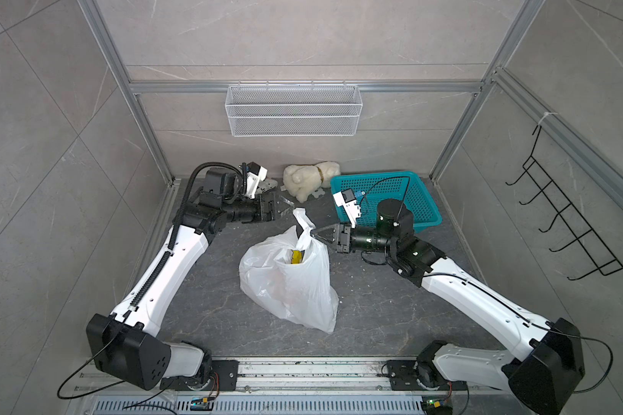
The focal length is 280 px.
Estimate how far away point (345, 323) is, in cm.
84.4
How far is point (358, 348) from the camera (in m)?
0.799
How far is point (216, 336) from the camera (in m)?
0.820
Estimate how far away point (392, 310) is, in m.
0.867
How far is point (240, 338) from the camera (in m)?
0.814
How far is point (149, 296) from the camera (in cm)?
43.2
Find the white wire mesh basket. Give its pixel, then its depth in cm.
(305, 115), 95.7 cm
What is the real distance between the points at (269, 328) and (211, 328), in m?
0.175
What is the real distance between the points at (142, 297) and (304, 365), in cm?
54.2
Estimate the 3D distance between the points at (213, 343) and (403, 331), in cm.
56.3
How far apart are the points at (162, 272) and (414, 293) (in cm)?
77.9
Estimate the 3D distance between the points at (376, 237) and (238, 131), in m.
0.610
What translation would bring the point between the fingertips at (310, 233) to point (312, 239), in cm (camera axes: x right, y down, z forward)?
0.5, 1.5, 0.3
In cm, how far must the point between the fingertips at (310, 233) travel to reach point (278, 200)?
11.8
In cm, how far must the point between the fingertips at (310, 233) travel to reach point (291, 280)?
13.3
